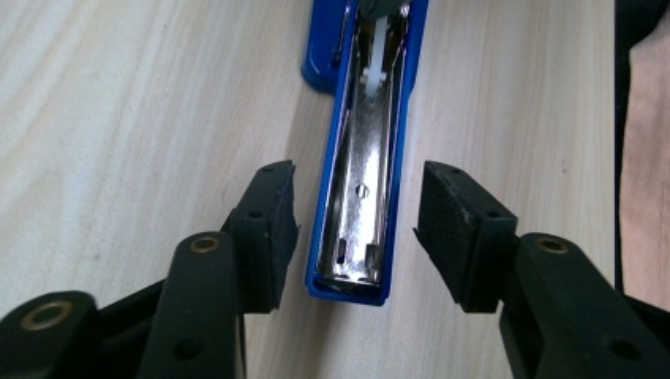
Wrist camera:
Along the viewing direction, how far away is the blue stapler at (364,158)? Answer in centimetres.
10.4cm
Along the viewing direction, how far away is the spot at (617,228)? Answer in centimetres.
18.0cm
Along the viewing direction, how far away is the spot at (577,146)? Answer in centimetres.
17.1cm
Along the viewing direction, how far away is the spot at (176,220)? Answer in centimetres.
12.6cm
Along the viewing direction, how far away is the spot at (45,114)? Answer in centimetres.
12.6cm
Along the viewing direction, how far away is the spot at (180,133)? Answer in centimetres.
13.4cm
